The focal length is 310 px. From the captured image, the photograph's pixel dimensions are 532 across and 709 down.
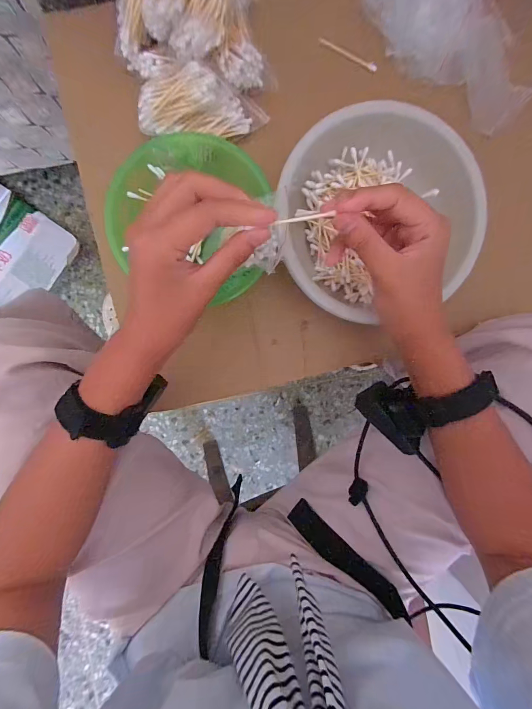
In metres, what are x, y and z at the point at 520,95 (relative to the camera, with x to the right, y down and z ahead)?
(0.283, -0.289, 0.348)

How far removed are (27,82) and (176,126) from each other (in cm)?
37.8

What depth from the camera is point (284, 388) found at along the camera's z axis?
0.81 m

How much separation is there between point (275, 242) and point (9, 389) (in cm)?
25.5

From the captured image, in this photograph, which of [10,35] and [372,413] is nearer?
[372,413]

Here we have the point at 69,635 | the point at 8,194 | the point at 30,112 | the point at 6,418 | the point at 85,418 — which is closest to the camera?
the point at 85,418

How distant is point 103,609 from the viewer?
31.9 cm

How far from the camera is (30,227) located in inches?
29.32

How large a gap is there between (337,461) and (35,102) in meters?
0.75

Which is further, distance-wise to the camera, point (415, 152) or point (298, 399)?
point (298, 399)

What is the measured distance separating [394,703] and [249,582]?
0.484 feet

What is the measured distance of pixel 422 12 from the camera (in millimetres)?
334

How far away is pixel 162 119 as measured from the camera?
303mm

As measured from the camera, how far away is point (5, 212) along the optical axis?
0.74 m

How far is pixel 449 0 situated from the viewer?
0.33m

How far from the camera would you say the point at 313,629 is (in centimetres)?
23.4

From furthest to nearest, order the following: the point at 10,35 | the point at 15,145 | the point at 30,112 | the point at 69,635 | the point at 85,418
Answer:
the point at 15,145 > the point at 30,112 > the point at 10,35 > the point at 69,635 > the point at 85,418

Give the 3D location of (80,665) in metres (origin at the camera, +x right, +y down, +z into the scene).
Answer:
(-0.178, 0.300, 0.301)

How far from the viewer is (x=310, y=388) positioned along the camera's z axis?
31.97 inches

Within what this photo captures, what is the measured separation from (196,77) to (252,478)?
0.77 meters

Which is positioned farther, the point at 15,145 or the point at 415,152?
the point at 15,145

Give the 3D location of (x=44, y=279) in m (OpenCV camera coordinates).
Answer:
(-0.520, -0.175, 0.734)

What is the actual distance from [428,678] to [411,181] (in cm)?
41.1
